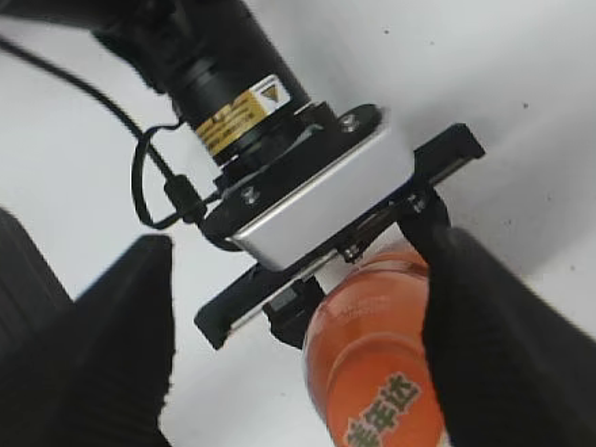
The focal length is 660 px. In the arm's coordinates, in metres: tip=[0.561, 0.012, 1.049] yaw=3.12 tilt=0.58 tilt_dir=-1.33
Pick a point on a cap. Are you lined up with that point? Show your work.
Cap: pixel (392, 431)
Going straight down, the gripper lands at: (362, 248)
Error right in the picture ~ 0.015 m
Error up in the picture ~ -0.039 m
Picture right, in the arm's axes = (cos(yaw), sin(yaw)) = (cos(3.12), sin(3.12)) = (-1.000, 0.022)
Picture up, in the arm's axes = (-sin(yaw), cos(yaw)) = (-0.022, -1.000)
Move = error right * picture right + error up * picture up = 0.015 * (-1.000, 0.022) + (-0.039) * (-0.022, -1.000) = (-0.014, 0.039) m
New position = tip + move = (0.561, 0.012) + (-0.014, 0.039) = (0.547, 0.051) m
Distance to move = sqrt((-0.014)**2 + 0.039**2) = 0.041 m
Lined up (within 0.02 m)? 0.041 >= 0.02, so no
